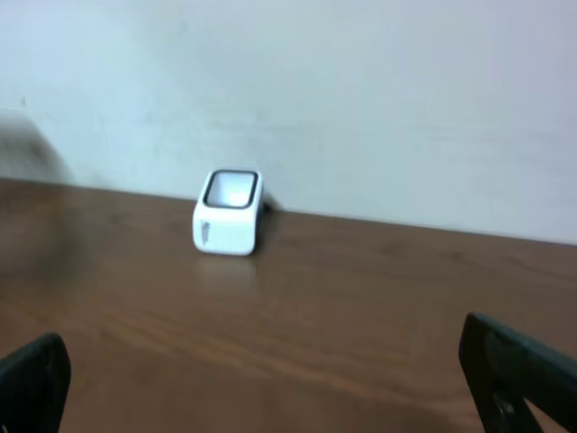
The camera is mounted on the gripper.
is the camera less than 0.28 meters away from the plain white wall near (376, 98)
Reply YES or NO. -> NO
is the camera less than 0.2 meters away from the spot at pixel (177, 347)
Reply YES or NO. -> NO
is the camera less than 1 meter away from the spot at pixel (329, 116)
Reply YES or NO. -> YES
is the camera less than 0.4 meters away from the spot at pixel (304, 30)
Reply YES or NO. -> NO
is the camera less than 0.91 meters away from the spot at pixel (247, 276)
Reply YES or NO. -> YES
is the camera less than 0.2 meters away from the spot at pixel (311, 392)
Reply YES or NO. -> NO
